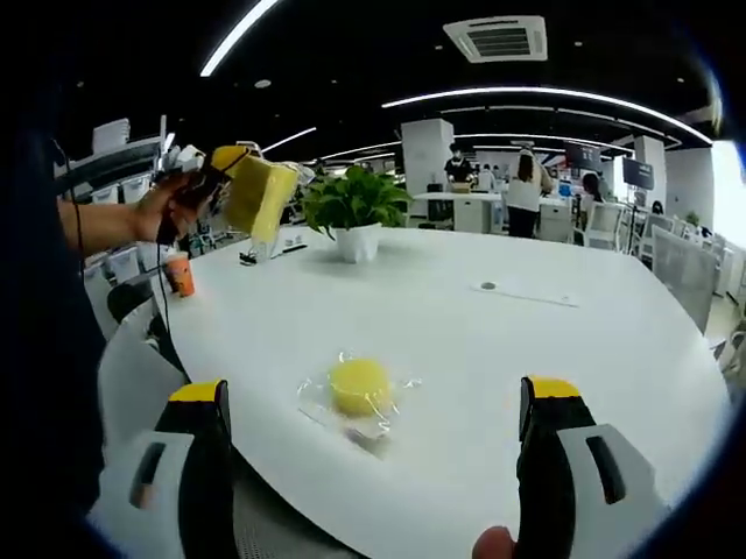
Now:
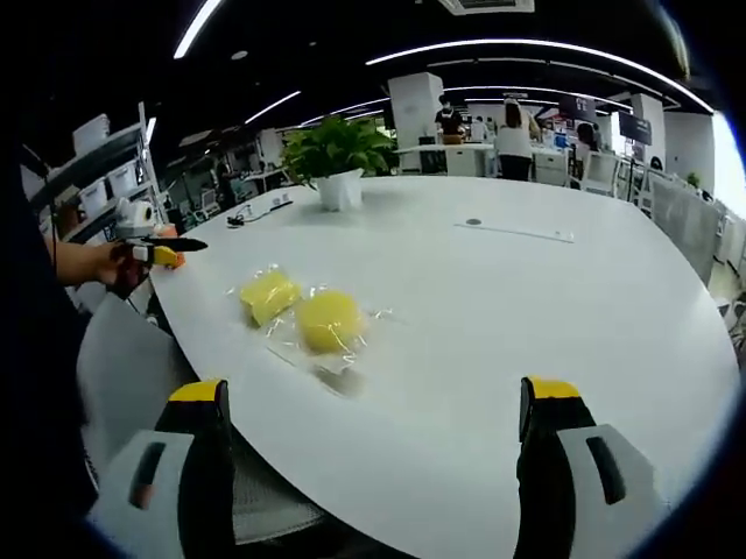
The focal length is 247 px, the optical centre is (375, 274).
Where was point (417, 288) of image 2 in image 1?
[440, 356]
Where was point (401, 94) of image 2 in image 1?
[413, 140]
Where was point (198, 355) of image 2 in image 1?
hidden
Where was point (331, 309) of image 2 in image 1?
[365, 377]
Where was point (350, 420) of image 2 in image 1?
[384, 479]
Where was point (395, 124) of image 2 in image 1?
[405, 168]
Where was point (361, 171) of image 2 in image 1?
[380, 225]
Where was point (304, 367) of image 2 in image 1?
[337, 429]
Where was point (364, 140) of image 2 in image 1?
[385, 194]
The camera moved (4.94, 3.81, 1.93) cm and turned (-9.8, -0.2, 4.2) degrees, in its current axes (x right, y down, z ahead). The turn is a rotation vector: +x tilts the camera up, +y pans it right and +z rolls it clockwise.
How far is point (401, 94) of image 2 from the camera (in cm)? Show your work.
Same point in image 1: (413, 140)
Lens distortion: too large to triangulate
Depth ≈ 442.6 cm
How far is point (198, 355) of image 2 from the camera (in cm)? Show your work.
Same point in image 1: hidden, so can't triangulate
Depth ≈ 30.7 cm
